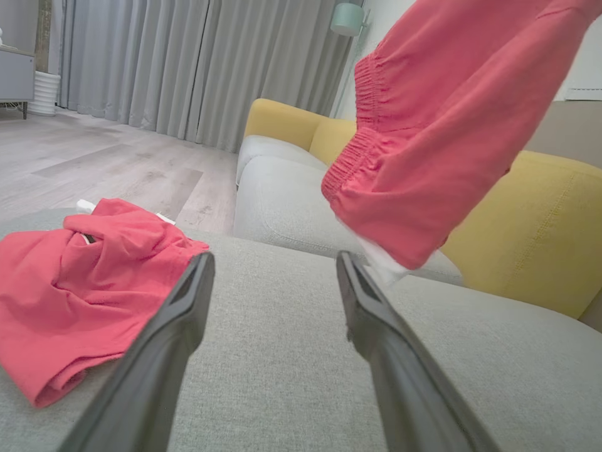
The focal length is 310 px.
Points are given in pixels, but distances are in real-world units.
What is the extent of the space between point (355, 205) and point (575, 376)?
397mm

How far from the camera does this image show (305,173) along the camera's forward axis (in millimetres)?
1314

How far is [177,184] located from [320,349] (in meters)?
1.81

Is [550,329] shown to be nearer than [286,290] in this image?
No

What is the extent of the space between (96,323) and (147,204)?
53.73 inches

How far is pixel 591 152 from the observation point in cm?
94.8

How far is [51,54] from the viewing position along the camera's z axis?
2711 mm

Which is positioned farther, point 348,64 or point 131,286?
point 348,64

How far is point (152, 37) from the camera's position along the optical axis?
3105mm

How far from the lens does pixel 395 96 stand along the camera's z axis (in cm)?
23.7

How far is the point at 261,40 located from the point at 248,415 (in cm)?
381.1

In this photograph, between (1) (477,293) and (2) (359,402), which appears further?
(1) (477,293)

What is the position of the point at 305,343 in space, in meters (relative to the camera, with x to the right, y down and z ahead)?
(0.004, 0.109, 0.279)

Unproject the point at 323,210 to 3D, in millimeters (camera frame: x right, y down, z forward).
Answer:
(61, -41, 844)

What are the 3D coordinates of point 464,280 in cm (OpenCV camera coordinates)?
(44.2, 14.8, 85.3)

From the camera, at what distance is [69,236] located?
0.25 metres

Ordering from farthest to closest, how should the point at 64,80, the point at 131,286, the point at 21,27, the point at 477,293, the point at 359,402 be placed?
the point at 64,80
the point at 21,27
the point at 477,293
the point at 131,286
the point at 359,402

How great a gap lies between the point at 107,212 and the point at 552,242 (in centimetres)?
89.5

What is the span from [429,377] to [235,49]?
385.5 cm

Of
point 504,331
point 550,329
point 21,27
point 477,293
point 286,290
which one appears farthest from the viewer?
point 21,27

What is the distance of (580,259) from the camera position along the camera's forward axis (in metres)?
0.75

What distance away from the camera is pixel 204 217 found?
1503 mm

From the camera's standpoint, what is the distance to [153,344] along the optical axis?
2.54 inches
